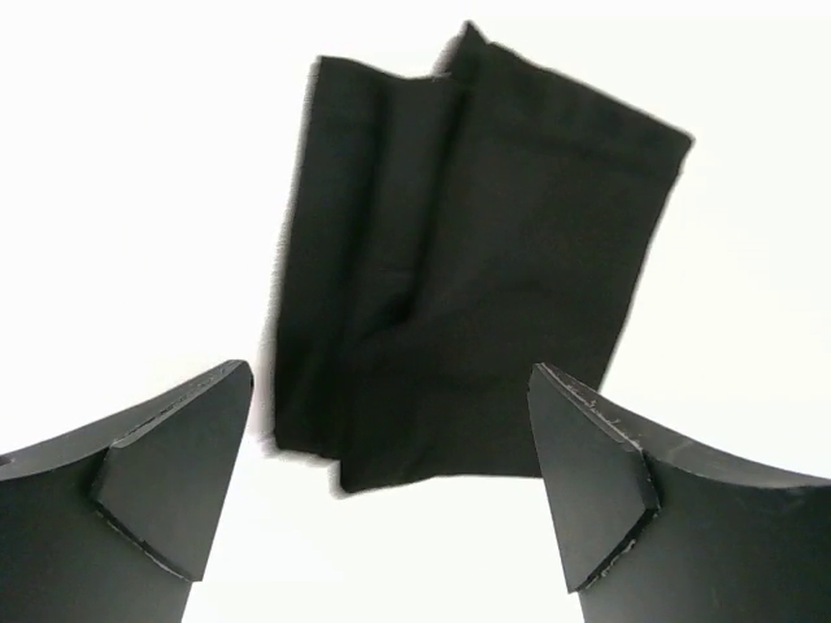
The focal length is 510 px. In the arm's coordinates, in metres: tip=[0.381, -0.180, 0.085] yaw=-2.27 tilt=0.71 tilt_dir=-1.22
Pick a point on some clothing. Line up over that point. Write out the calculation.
Clothing: pixel (468, 260)
Going straight down, the gripper lands at: (326, 312)
Offset right in the picture: about 0.065 m
Offset up in the picture: about 0.018 m
Picture right, in the arm's axes = (cos(yaw), sin(yaw)) = (cos(-2.27), sin(-2.27)) = (-0.644, -0.765)
Picture up, in the arm's axes = (-sin(yaw), cos(yaw)) = (0.765, -0.644)
Move = offset right * picture right + offset up * picture up = 0.065 * (-0.644, -0.765) + 0.018 * (0.765, -0.644) = (-0.028, -0.061) m
Goal = tip + move = (0.381, -0.180) + (-0.028, -0.061) = (0.353, -0.241) m
Length of the move = sqrt((-0.028)^2 + (-0.061)^2) = 0.067 m
Lined up before moving (within 0.02 m)? 0.067 >= 0.02, so no
